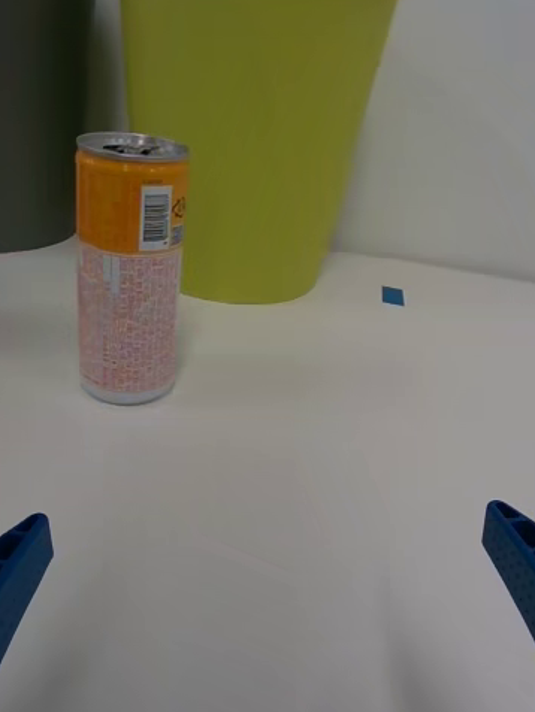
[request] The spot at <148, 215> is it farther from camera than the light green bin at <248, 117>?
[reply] No
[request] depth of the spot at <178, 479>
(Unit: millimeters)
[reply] 274 millimeters
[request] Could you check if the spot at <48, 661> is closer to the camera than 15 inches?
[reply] Yes
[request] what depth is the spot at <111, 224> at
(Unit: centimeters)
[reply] 26.6 centimeters
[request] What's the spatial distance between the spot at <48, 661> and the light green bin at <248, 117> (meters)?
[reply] 0.323 meters
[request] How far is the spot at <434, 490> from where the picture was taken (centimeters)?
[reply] 29.3 centimeters
